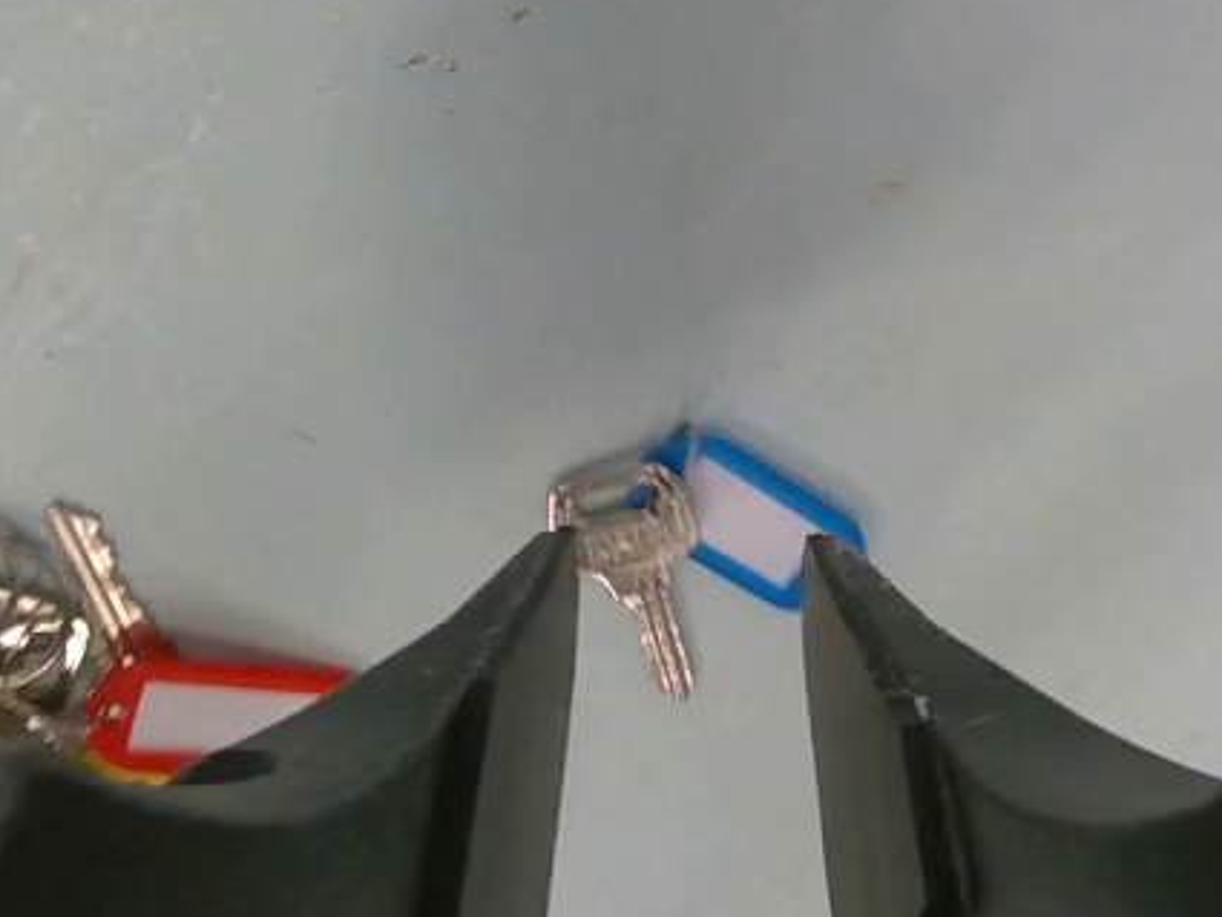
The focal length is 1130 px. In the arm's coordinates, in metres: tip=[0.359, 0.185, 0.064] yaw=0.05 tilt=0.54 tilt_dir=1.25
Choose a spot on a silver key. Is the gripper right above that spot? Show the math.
Silver key: pixel (631, 547)
Going straight down, the gripper lands at: (631, 421)
Gap right in the image ≈ -0.001 m
Gap up in the image ≈ -0.025 m
Image right, in the arm's axes = (cos(yaw), sin(yaw)) = (cos(0.05), sin(0.05)) = (0.999, 0.050)
Image up, in the arm's axes = (-sin(yaw), cos(yaw)) = (-0.050, 0.999)
Move = gap right · image right + gap up · image up = -0.001 · (0.999, 0.050) + (-0.025) · (-0.050, 0.999) = (0.000, -0.025) m
Target = tip + move = (0.359, 0.185) + (0.000, -0.025) = (0.359, 0.160) m
Distance to move = √(0.000² + (-0.025)²) = 0.025 m
Lined up (within 0.02 m)? 0.025 ≥ 0.02, so no
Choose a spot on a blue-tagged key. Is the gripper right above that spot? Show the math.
Blue-tagged key: pixel (757, 515)
Going straight down, the gripper lands at: (631, 421)
Gap right in the image ≈ 0.022 m
Gap up in the image ≈ -0.021 m
Image right, in the arm's axes = (cos(yaw), sin(yaw)) = (cos(0.05), sin(0.05)) = (0.999, 0.050)
Image up, in the arm's axes = (-sin(yaw), cos(yaw)) = (-0.050, 0.999)
Move = gap right · image right + gap up · image up = 0.022 · (0.999, 0.050) + (-0.021) · (-0.050, 0.999) = (0.023, -0.020) m
Target = tip + move = (0.359, 0.185) + (0.023, -0.020) = (0.382, 0.165) m
Distance to move = √(0.023² + (-0.020)²) = 0.030 m
Lined up (within 0.02 m)? 0.030 ≥ 0.02, so no
